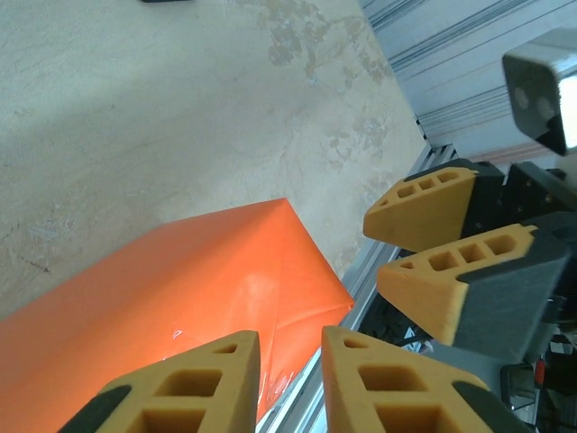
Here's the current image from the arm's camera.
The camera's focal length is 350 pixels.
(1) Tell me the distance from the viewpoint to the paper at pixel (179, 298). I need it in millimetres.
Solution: about 126 mm
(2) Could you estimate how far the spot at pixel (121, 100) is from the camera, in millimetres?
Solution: about 269 mm
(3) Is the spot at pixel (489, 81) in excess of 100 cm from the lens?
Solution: no
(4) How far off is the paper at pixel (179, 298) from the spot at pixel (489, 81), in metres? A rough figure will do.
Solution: about 0.60 m
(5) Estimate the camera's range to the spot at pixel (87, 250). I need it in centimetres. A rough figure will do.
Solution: about 24 cm
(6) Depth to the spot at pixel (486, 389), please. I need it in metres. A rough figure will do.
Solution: about 0.06 m
